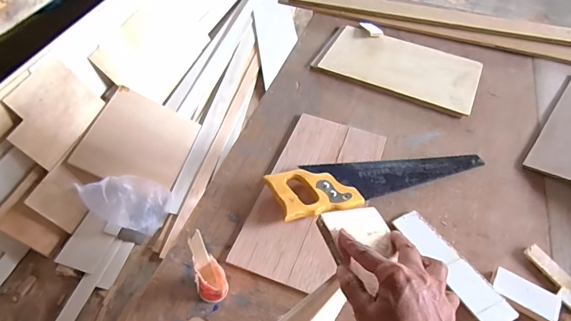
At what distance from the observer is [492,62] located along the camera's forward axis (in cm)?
95.7

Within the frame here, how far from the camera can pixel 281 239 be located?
2.009 ft

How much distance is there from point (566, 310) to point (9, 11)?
5.446ft

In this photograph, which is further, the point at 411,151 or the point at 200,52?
the point at 200,52

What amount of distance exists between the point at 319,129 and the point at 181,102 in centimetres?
130.7

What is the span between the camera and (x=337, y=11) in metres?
1.089

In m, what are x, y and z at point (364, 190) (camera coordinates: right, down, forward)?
(0.139, 0.053, 0.674)

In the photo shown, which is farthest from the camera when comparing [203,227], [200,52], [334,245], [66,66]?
[200,52]

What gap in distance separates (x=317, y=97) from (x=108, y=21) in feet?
4.352

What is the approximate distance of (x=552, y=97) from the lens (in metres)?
0.877

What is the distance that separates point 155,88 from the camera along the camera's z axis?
6.280 ft

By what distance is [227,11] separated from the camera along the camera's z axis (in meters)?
2.482

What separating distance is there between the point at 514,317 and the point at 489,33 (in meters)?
0.792

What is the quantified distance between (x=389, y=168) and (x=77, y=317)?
1.185m

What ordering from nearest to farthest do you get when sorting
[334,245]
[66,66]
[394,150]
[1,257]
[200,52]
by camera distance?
[334,245] < [394,150] < [1,257] < [66,66] < [200,52]

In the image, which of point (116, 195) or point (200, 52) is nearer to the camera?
point (116, 195)

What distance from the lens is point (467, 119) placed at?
0.821 meters

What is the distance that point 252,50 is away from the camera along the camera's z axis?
226.9 cm

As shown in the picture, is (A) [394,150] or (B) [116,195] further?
(B) [116,195]

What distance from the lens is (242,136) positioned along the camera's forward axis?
76.2 cm

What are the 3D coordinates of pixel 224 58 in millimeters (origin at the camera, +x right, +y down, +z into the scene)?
(-349, -585, 2198)

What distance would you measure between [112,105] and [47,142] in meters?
0.324

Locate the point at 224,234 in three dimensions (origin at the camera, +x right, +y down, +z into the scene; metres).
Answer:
(-0.099, 0.119, 0.621)
